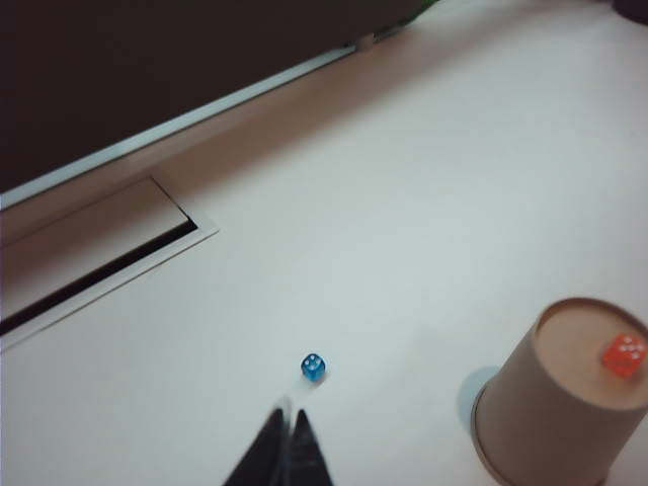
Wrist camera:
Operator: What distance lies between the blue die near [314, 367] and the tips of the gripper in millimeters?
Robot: About 193 mm.
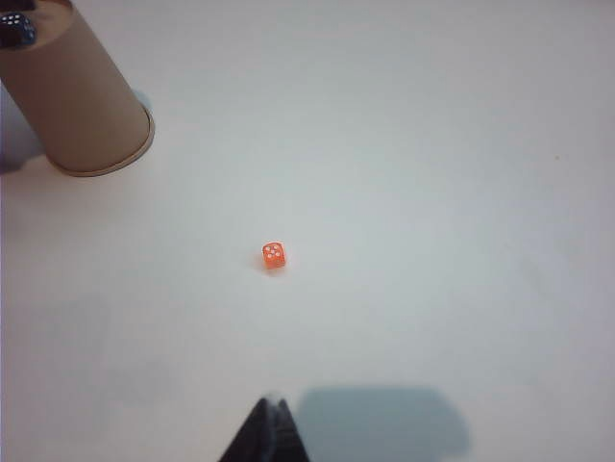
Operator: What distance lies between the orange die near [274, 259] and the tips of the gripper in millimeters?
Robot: About 166 mm.
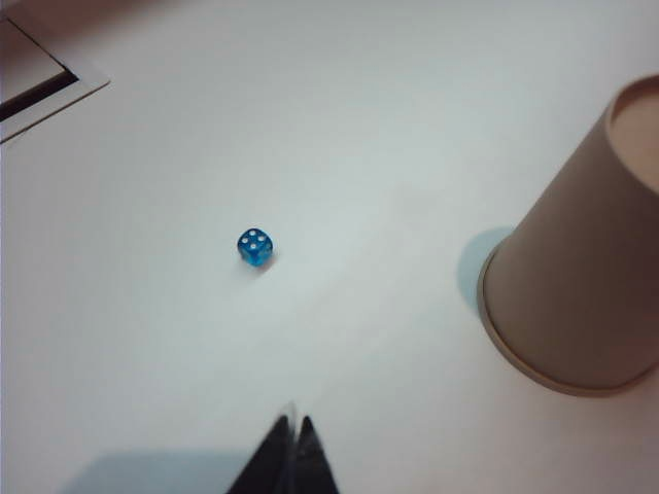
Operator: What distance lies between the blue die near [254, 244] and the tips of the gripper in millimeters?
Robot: About 115 mm.
